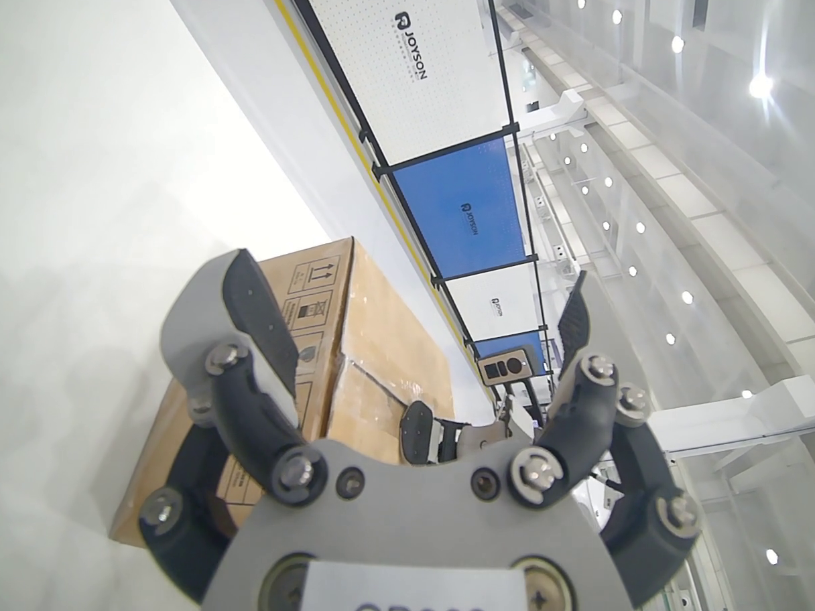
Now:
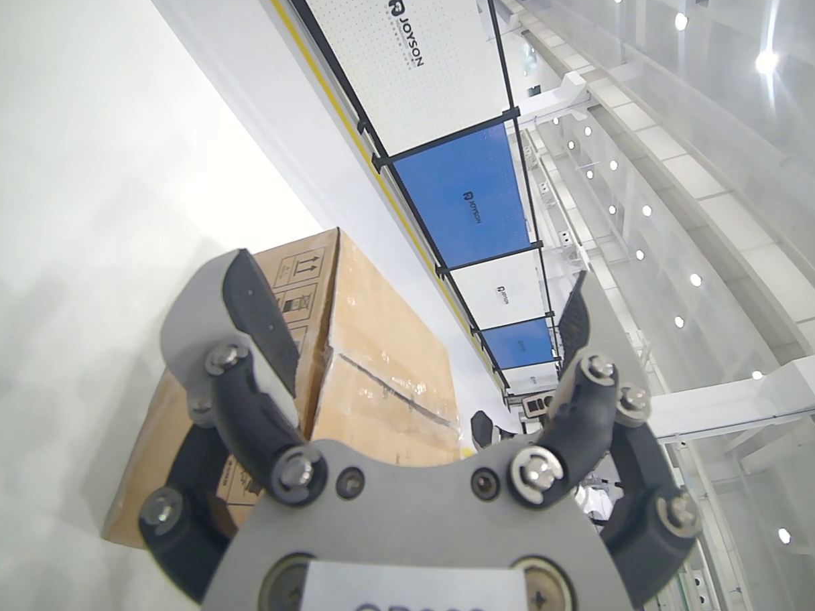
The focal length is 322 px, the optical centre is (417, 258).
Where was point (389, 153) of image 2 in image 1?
[389, 163]
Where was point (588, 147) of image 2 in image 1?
[584, 164]
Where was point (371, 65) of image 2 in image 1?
[375, 76]
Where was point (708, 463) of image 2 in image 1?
[697, 482]
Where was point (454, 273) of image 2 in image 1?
[449, 283]
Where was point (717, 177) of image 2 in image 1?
[710, 197]
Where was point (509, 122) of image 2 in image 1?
[508, 137]
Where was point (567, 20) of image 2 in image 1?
[566, 39]
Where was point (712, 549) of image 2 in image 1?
[699, 569]
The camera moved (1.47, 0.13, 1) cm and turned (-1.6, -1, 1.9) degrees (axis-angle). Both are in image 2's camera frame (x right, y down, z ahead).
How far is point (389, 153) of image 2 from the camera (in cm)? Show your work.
In image 1: (389, 163)
Lens distortion: small
Without the rotation = (389, 163) rotated by (1.6, 1, -1.9) degrees = (391, 154)
Disparity in x = 391 − 389 = 2 px, too small to triangulate
Depth by eye ≈ 253.7 cm
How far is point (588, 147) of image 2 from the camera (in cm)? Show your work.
In image 1: (584, 164)
Lens distortion: small
Without the rotation = (584, 164) rotated by (1.6, 1, -1.9) degrees = (589, 148)
Disparity in x = 589 − 588 = 1 px, too small to triangulate
Depth by eye ≈ 718.4 cm
